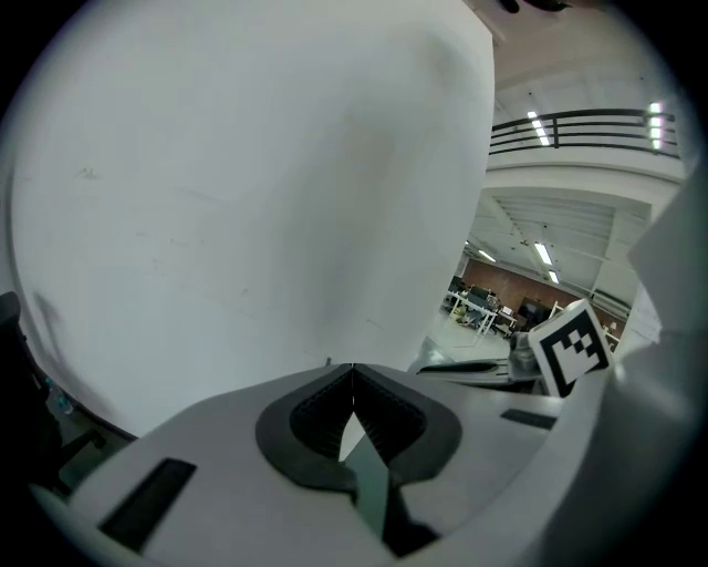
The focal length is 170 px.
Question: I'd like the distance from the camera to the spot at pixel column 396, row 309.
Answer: 35.0 cm

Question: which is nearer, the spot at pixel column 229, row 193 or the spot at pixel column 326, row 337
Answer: the spot at pixel column 229, row 193

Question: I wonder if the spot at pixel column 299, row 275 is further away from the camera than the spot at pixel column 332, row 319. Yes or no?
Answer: no

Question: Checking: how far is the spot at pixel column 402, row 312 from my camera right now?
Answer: 35.9 cm

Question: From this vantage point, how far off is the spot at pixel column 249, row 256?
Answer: 22.7 cm

